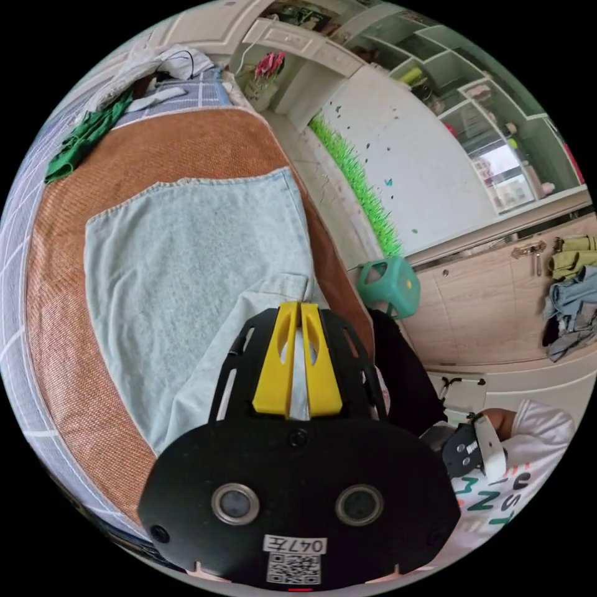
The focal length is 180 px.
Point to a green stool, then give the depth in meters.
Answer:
(386, 286), 1.033 meters

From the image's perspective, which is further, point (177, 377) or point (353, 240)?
point (353, 240)

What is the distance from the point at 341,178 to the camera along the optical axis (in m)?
1.408

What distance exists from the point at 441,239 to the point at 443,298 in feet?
1.633

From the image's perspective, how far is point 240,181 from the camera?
32.4 centimetres

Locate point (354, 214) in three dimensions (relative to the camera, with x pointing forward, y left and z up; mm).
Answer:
(1475, -503, 836)

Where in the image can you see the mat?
(68, 348)

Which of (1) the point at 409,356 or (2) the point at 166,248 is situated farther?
(1) the point at 409,356

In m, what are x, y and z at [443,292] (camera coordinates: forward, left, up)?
(1.167, -1.173, 0.098)

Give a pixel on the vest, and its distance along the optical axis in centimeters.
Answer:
[186, 261], 25.4 centimeters

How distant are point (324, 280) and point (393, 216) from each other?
4.197ft

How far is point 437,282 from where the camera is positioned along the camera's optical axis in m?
1.180

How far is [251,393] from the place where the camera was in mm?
66

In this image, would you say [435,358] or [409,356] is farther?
[435,358]

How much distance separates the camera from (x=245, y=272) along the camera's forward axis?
0.298m

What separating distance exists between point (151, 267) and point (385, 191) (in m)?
1.596

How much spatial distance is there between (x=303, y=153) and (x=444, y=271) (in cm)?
172.3

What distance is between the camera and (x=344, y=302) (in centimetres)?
41.0

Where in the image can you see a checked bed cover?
(15, 205)

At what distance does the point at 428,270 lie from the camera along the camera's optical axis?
1.216m

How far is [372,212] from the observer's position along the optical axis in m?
1.356
